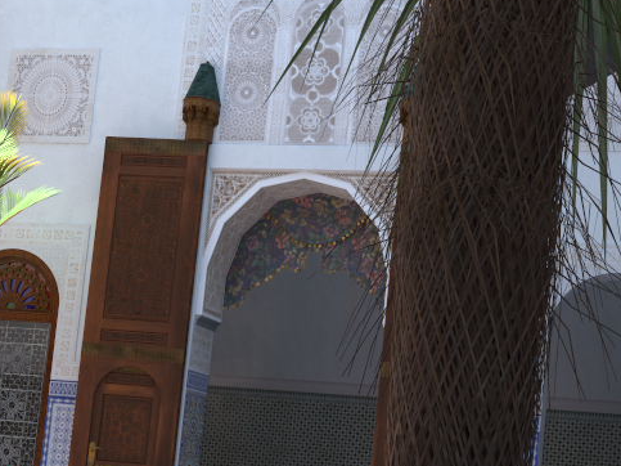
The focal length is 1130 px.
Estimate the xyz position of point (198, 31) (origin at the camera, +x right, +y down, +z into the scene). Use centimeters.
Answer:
(-60, -109, 652)

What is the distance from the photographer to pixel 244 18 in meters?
6.44

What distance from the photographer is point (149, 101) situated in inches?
257

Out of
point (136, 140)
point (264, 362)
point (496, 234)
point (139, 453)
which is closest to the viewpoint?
point (496, 234)

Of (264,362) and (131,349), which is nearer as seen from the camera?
(131,349)

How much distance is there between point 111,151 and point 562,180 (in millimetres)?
5474

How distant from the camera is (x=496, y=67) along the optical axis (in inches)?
39.6

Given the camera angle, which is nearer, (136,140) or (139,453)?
(139,453)

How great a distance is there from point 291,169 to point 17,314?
5.78ft

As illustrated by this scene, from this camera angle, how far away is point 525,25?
103 centimetres

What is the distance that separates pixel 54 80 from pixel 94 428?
2.02 m

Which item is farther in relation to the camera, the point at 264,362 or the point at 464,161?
the point at 264,362

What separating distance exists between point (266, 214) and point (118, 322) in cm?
101

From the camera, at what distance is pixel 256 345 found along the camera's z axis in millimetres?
8441

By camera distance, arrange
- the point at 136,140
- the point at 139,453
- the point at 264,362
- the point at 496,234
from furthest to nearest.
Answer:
the point at 264,362, the point at 136,140, the point at 139,453, the point at 496,234

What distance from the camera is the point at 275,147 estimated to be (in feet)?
20.3

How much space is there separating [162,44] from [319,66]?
3.09 feet

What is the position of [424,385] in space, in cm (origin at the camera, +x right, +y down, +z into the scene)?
(10, 13, 97)

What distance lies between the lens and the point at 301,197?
6.38 meters

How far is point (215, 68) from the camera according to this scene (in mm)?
6424

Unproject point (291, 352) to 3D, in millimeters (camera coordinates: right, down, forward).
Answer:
(-144, 878, 8344)

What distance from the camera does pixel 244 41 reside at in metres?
6.41

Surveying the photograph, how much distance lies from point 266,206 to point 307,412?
2.32 m
